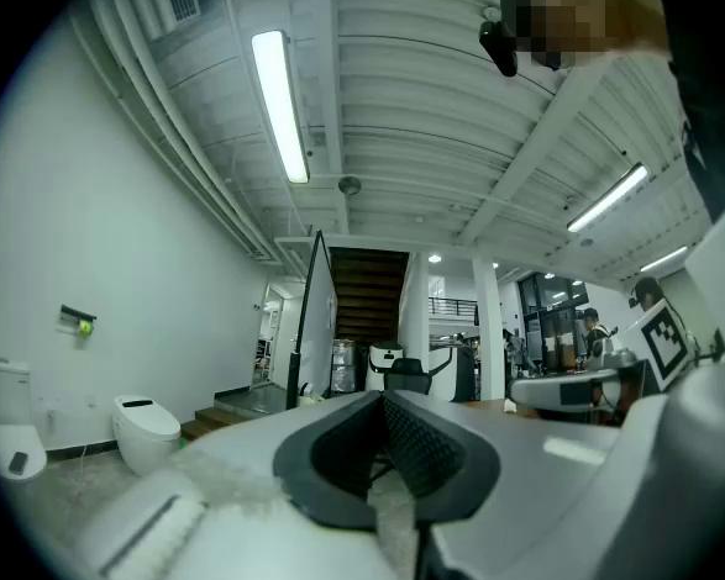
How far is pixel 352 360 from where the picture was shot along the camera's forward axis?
9.317 feet

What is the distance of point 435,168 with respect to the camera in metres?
1.560

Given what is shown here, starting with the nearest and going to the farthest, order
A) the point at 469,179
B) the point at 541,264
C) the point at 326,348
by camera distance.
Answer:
1. the point at 326,348
2. the point at 469,179
3. the point at 541,264

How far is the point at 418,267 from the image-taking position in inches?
104.58

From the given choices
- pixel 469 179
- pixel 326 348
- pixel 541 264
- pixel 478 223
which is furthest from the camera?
pixel 541 264

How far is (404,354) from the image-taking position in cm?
289.1

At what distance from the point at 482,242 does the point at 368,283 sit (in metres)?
1.921

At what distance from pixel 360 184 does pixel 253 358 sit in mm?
3315

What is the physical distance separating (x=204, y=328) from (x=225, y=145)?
206.4 centimetres

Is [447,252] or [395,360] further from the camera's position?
[447,252]

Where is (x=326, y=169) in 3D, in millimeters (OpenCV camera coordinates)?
(-372, -1222, 1703)

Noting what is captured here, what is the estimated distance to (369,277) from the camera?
318.8 cm

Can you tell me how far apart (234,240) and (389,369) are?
2705 mm

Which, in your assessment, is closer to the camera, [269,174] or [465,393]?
[269,174]

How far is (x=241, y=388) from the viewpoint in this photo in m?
2.607

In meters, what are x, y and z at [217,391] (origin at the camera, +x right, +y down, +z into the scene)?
(-2.023, 1.395, 2.046)

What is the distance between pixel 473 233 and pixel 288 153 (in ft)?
7.373

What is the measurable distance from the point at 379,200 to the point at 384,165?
0.460 m

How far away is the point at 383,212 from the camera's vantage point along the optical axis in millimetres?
2237

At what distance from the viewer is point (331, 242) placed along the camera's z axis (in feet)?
8.351

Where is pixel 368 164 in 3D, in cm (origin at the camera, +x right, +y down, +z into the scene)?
(4.9, -122.6, 163.1)

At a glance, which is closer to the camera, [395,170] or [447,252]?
[395,170]

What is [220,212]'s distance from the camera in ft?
6.085
